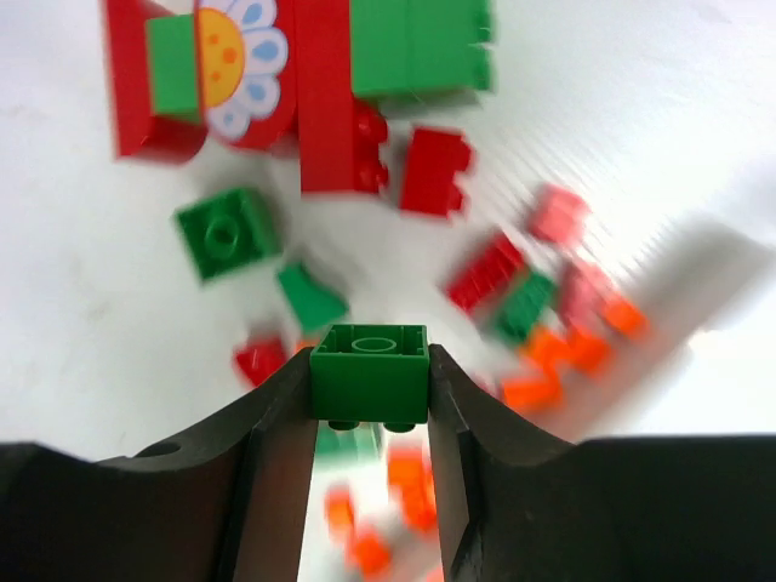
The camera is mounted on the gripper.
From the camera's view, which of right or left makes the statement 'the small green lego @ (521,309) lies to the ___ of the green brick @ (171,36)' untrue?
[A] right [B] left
B
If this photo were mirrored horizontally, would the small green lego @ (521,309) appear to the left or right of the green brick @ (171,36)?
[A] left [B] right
A
